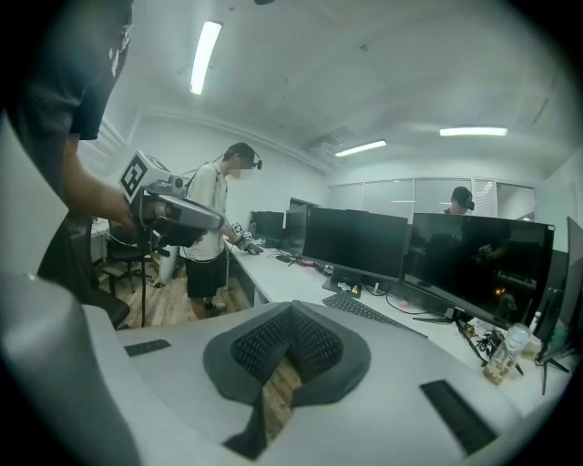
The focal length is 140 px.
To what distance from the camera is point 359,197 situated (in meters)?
3.25

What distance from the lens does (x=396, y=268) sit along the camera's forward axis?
0.57 metres

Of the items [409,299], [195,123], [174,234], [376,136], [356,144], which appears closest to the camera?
[174,234]

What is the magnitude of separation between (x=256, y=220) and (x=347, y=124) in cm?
310.8

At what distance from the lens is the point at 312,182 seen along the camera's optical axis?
13.005 ft

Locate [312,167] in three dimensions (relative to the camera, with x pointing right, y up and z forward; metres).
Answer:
(0.631, 2.035, 3.921)

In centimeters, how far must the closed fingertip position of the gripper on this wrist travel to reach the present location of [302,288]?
62.9

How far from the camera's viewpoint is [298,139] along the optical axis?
3.40 meters

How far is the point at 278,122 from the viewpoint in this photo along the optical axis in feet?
9.23

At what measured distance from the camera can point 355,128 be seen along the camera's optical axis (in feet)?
8.91

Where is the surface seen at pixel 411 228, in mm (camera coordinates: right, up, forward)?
(605, 24, 570)

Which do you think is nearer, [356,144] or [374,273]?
[374,273]

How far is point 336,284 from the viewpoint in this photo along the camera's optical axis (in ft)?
2.49

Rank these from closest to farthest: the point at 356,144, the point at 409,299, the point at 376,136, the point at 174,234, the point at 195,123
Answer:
the point at 174,234, the point at 409,299, the point at 195,123, the point at 376,136, the point at 356,144

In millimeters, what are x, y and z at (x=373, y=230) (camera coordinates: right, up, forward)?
(427, 15, 656)

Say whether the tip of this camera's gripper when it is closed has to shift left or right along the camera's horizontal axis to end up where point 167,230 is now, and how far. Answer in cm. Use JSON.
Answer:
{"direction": "left", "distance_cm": 21.2}

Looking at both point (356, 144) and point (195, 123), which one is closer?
point (195, 123)

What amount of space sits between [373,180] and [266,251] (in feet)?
10.32

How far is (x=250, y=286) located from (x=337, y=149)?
12.694 ft

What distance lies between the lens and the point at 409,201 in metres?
2.33

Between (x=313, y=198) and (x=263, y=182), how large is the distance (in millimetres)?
1592

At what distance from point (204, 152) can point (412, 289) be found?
3.64 m

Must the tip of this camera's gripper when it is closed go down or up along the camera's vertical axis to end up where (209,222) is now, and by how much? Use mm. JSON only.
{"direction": "up", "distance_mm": 68}

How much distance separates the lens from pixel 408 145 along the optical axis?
2245 millimetres

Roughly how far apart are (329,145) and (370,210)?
199.6 centimetres

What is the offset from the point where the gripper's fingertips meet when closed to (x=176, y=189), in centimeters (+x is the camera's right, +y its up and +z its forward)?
(-20.0, 13.2, 9.0)
